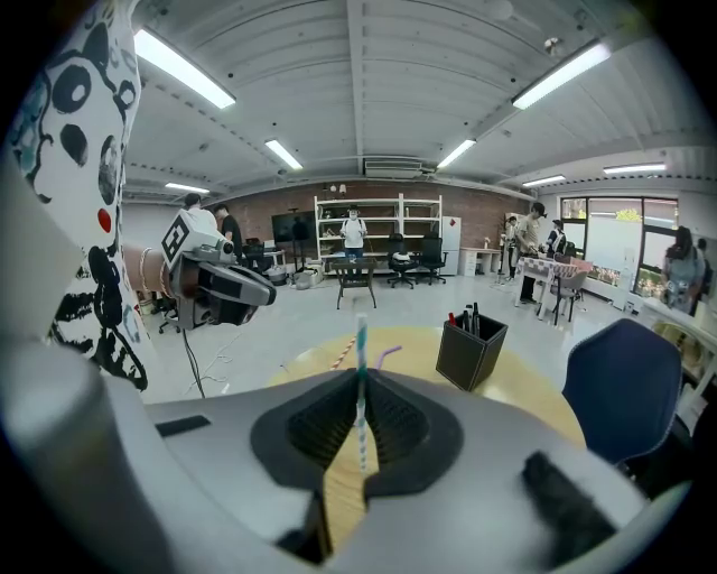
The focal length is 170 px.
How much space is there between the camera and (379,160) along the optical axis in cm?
342.6

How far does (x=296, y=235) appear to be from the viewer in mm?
4356

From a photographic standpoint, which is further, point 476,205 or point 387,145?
point 476,205

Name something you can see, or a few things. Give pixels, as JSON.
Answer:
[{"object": "thin teal-and-white striped straw", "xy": [361, 346]}]

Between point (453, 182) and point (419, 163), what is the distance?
1.292 meters

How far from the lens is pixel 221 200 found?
407.3 centimetres

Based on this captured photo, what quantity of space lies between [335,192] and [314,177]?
82.8cm

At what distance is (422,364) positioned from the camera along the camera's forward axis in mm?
355

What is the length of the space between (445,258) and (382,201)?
204.6cm

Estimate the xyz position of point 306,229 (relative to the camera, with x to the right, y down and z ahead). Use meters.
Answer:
(-1.475, -1.557, 4.314)

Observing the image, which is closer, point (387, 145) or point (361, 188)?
point (387, 145)

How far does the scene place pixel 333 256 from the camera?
436.4cm

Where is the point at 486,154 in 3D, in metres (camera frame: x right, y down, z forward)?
(2.770, -2.939, 2.652)

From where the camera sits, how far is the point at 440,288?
11.101 feet

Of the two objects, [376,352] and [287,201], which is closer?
[376,352]

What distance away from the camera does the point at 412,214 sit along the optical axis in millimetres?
4470

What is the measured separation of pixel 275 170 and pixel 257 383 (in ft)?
14.388

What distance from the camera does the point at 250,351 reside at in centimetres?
158.2
